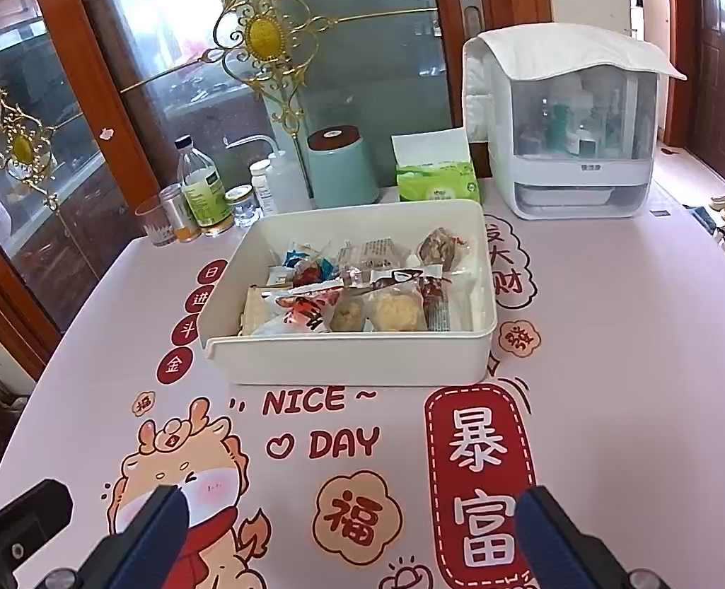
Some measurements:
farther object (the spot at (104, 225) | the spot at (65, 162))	spot at (104, 225)
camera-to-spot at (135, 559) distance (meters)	0.070
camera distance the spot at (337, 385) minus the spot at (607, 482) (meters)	0.134
